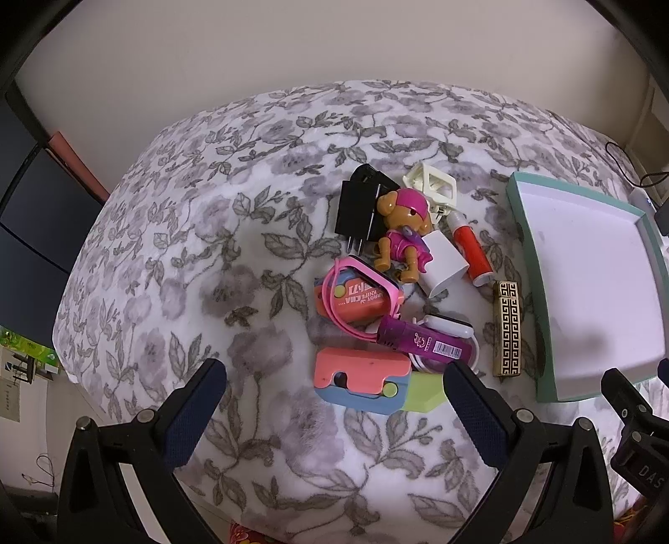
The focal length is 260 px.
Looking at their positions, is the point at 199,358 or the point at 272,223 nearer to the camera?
the point at 199,358

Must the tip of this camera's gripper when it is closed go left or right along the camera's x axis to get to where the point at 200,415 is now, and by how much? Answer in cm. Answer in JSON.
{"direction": "left", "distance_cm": 4.9}

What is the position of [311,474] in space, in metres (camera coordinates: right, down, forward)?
(-0.018, 0.148, 0.164)

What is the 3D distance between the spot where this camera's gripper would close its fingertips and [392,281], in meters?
0.074

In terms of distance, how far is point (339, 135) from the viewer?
0.308m

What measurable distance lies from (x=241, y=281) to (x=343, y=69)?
0.470m

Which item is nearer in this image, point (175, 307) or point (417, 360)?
point (417, 360)

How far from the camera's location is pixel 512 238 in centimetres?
21.0

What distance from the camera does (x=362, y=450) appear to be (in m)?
0.167

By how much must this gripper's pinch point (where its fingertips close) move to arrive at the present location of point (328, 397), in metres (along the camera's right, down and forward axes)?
(-0.004, 0.045, 0.046)

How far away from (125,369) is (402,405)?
325mm

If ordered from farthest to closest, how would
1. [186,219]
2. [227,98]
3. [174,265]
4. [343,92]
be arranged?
[227,98], [343,92], [186,219], [174,265]

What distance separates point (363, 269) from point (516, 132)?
0.357 meters

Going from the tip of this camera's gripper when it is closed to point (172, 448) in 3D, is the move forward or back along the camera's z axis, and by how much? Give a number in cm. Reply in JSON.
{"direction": "back", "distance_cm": 7.4}

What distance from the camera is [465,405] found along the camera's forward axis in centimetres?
8.3

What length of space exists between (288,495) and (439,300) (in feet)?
0.684

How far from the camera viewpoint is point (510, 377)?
16.4cm

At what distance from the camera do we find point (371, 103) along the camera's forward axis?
345 millimetres

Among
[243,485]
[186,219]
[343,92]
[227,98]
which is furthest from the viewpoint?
[227,98]

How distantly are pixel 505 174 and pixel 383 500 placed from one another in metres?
0.360

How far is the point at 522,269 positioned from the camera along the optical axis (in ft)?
0.642

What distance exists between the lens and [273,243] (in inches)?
10.24

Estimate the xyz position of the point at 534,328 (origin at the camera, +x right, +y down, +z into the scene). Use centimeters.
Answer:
(17.8, 3.6, 17.3)

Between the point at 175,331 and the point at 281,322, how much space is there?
13.1 centimetres

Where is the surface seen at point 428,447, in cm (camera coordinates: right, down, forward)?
(7.2, 12.1, 15.7)

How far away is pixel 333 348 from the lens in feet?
0.621

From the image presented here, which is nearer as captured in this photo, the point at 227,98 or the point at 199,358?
the point at 199,358
